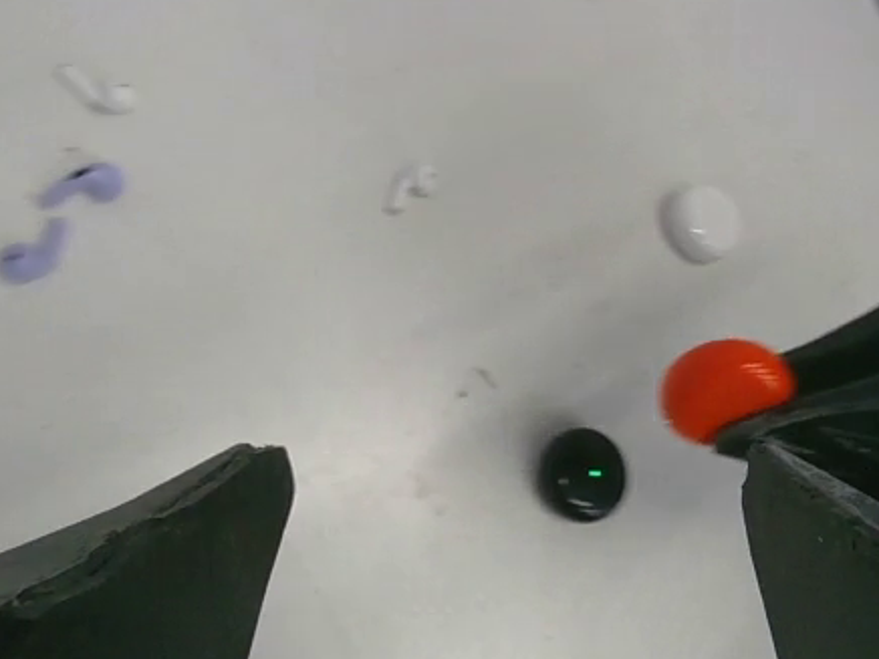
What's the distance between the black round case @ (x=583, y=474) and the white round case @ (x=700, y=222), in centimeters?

Roughly 18.9 cm in a straight line.

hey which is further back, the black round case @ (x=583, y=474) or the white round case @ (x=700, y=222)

My answer is the white round case.

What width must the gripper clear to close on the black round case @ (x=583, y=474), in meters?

0.047 m, roughly.

